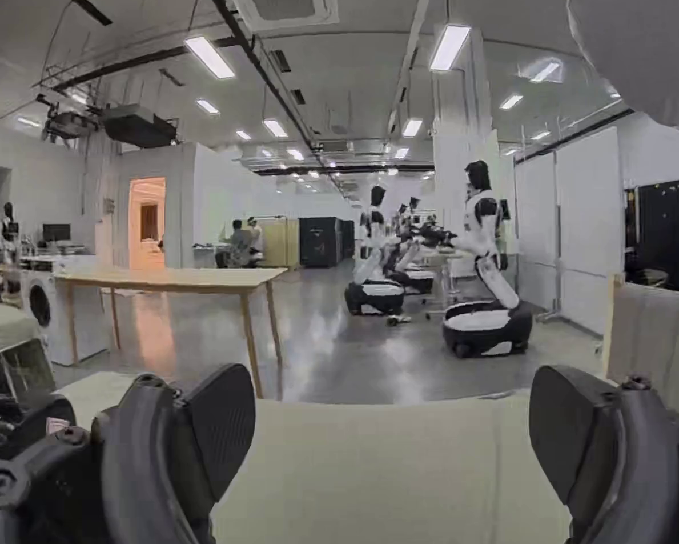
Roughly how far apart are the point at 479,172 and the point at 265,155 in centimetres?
719.9

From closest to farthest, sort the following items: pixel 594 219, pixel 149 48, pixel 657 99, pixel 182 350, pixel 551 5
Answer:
pixel 657 99 < pixel 594 219 < pixel 182 350 < pixel 551 5 < pixel 149 48

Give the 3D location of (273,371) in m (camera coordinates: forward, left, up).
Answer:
(2.454, 0.526, -0.774)

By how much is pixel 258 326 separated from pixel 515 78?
766.7 centimetres

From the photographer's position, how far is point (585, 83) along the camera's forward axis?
5.59m

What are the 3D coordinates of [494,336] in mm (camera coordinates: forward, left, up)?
(2196, -1130, -513)

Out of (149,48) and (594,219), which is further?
(149,48)

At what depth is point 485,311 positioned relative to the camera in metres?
2.36

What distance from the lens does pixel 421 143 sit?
25.908 feet

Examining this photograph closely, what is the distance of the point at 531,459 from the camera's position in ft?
1.97

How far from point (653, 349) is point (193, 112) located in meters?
10.03

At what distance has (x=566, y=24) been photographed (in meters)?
3.91

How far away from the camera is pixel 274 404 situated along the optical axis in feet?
3.37

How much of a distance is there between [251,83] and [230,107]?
1.37m

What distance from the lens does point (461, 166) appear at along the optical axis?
5407mm

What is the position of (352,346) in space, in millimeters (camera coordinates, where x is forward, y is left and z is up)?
(2930, -108, -678)

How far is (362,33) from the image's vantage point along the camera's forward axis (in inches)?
209.48

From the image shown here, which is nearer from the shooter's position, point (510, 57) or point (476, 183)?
point (476, 183)

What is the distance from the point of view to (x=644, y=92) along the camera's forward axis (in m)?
0.65

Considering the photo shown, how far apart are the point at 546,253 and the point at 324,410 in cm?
313.1

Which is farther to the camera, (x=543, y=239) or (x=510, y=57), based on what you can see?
(x=510, y=57)

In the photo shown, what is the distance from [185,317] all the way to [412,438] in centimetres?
401.8

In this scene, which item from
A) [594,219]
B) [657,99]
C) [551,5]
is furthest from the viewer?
[551,5]
